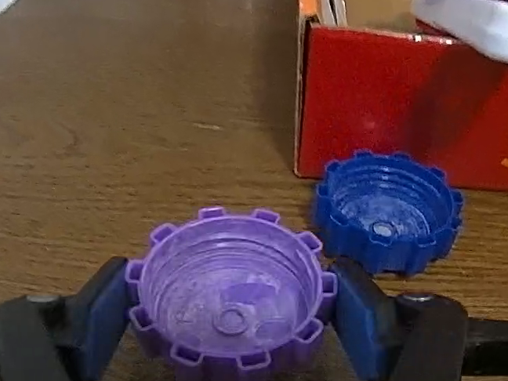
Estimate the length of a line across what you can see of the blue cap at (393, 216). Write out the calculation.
Physical size ~ 5.3 cm
Edges: (316, 184), (454, 242)
Apparent size = sqrt((454 - 316)**2 + (242 - 184)**2) = 150 px
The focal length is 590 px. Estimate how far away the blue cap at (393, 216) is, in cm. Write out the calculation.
Distance = focal length * physical size / apparent size = 590 * 5.3 / 150 = 20.8 cm
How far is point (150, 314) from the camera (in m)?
0.134
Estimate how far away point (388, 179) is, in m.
0.212
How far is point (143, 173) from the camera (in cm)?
24.3
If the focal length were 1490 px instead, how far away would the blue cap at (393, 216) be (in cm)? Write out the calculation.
Distance = focal length * physical size / apparent size = 1490 * 5.3 / 150 = 52.6 cm
